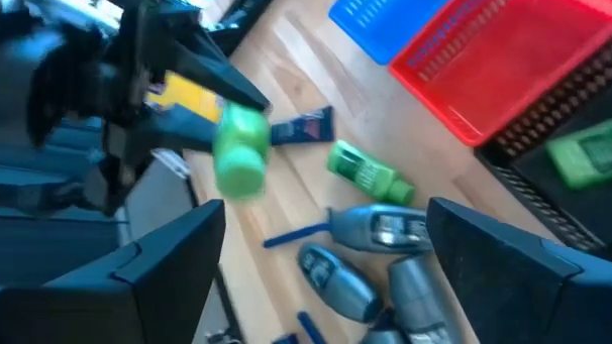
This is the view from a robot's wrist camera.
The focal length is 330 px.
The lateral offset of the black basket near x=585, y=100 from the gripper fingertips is 8 inches right.
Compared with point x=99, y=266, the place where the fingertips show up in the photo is higher.
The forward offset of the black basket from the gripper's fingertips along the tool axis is 6 inches.
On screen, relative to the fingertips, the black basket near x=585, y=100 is higher.
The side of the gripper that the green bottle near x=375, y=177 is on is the right.
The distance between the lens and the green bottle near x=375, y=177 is 13 inches.
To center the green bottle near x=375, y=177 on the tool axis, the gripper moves 2 inches right and 3 inches down.
